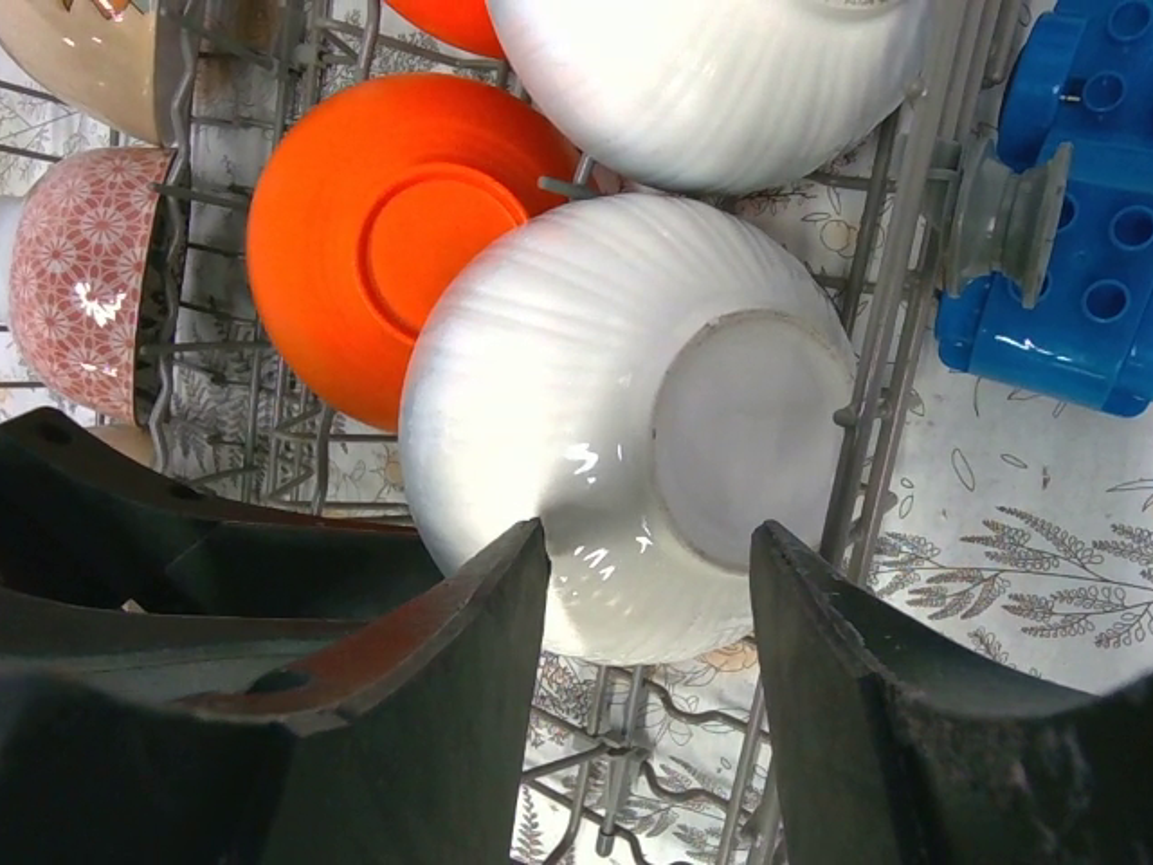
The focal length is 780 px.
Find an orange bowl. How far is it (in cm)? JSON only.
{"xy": [402, 175], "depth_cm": 19.2}
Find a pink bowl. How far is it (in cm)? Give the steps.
Position in the image: (89, 211)
Opposite edges: (74, 401), (97, 150)
Size in pixels = √((97 - 74)² + (401 - 150)²) = 252 px
True size ≈ 9.3 cm
Distance = focal length × true size / size in pixels = 780 × 9.3 / 252 = 28.8 cm
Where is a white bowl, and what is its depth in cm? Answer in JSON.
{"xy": [635, 359], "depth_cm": 15.2}
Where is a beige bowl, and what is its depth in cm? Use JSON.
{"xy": [94, 45], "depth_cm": 26.1}
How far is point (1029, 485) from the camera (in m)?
0.216
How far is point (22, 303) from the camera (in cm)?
27.0
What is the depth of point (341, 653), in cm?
8.4
